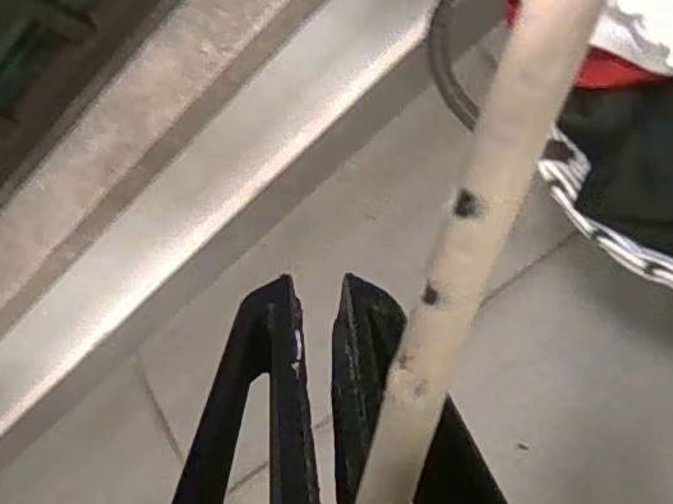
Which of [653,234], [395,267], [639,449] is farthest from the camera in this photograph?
[395,267]

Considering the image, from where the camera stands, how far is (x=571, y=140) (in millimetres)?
574

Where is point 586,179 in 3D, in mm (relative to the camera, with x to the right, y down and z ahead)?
(151, -43, 534)

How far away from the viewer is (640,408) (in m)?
0.810

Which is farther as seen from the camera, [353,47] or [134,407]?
[134,407]

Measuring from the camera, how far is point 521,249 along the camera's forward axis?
0.900 meters

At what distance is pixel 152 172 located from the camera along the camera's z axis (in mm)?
840

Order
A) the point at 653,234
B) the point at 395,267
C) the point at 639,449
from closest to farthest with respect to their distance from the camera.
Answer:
the point at 653,234, the point at 639,449, the point at 395,267

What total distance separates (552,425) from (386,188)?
0.326m

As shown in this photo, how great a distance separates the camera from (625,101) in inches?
21.60

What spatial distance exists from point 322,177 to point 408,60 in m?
0.174

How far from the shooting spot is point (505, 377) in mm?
880

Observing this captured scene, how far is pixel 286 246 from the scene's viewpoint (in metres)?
1.043

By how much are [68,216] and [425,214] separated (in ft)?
1.295

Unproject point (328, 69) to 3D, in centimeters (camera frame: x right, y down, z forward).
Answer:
(-1.2, -19.0, 90.0)

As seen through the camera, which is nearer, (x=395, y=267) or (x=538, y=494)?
(x=538, y=494)

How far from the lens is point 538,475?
849mm

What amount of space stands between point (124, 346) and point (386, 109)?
0.476m

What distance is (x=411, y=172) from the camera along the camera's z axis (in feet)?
3.197

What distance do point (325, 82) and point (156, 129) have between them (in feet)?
0.660

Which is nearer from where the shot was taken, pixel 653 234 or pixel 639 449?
pixel 653 234

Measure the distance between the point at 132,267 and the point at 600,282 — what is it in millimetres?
529

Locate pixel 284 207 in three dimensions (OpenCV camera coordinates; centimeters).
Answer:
(-6.7, -5.4, 103.3)
